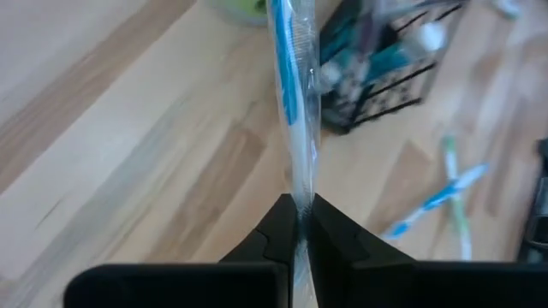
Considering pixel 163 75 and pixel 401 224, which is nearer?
pixel 163 75

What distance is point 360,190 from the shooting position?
11.37 inches

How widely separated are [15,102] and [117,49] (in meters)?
0.08

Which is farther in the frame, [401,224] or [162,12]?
[401,224]

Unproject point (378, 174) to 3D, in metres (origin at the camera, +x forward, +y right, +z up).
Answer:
(0.300, 0.112, -0.020)

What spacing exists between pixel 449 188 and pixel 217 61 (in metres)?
0.29

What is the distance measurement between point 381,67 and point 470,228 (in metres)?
0.25

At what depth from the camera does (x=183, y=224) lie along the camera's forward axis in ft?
0.72

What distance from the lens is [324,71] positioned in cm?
25.5

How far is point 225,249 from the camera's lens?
230 mm

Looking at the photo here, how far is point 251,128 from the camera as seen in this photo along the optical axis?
0.25 metres

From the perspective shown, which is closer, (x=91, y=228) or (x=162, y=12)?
(x=91, y=228)

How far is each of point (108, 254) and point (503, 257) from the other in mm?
452

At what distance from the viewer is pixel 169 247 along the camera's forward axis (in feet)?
0.70

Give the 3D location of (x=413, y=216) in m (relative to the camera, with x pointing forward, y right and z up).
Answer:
(0.305, 0.152, -0.067)

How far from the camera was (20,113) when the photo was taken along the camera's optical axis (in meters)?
0.19

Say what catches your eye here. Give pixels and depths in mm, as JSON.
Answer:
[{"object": "wrapped blue-and-white toothbrush", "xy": [291, 102], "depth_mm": 105}]

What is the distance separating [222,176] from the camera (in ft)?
0.78
